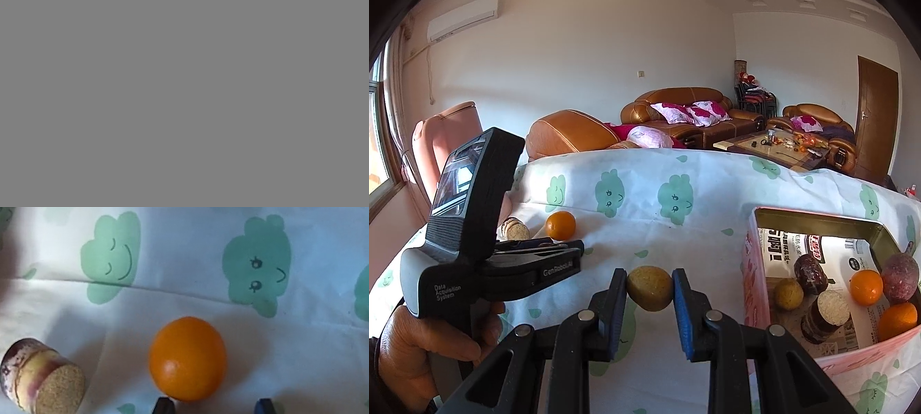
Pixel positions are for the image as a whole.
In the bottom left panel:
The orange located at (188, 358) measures 3.4 centimetres across.
